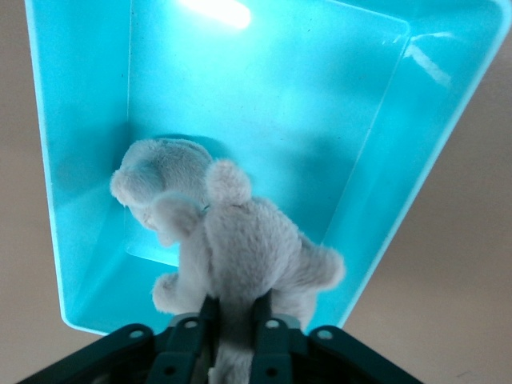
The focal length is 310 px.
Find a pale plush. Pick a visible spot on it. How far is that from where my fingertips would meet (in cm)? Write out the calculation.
Where the fingertips would meet: pixel (239, 312), depth: about 16.4 cm
Pale plush: pixel (157, 166), depth: about 24.1 cm
Ahead = object depth - fingertip depth = 24.1 - 16.4 = 7.7 cm
Right of the fingertips: about -6.9 cm
Down from the fingertips: about -8.5 cm
Straight-line distance = sqrt(ahead^2 + right^2 + down^2) = sqrt(7.7^2 + (-6.9)^2 + (-8.5)^2) = 13.4 cm
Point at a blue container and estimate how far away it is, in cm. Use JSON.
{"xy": [334, 100], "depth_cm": 26.7}
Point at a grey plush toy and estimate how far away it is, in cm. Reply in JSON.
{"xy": [242, 251], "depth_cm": 13.9}
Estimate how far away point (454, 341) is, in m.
0.40
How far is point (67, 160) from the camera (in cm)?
22.3
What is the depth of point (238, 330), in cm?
13.2
